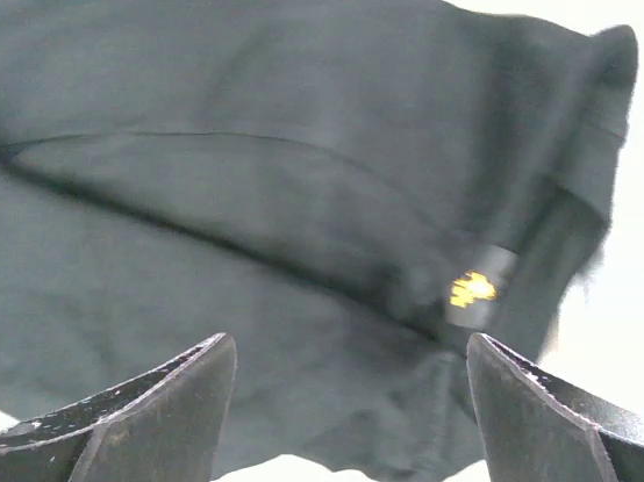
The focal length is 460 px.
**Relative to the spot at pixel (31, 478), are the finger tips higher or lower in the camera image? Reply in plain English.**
The finger tips are higher in the camera image.

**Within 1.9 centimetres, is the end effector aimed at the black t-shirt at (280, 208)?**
no

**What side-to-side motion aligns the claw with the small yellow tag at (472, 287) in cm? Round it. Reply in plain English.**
From here, 6 centimetres right.

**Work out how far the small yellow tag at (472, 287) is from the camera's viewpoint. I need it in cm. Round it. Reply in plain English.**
Maybe 24 centimetres.

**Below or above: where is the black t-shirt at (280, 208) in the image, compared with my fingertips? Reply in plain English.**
In the image, the black t-shirt at (280, 208) is above the fingertips.

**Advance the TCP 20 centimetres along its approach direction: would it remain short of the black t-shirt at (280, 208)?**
no

